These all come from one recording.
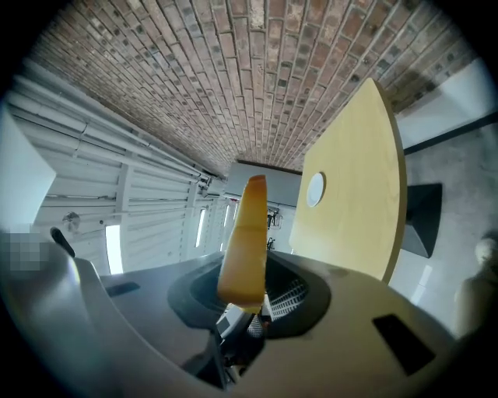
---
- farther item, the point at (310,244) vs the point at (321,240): point at (310,244)
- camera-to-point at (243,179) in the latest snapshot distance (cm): 178.7
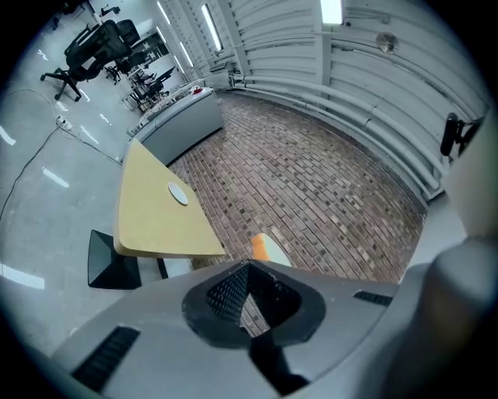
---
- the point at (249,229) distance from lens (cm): 92.6
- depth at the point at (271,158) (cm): 117.9
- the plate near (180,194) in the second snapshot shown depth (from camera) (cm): 64.6
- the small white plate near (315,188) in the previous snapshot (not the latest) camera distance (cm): 48.5
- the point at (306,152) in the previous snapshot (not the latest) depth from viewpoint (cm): 110.0
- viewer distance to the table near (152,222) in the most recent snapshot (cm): 31.5
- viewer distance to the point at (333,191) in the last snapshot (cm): 88.0
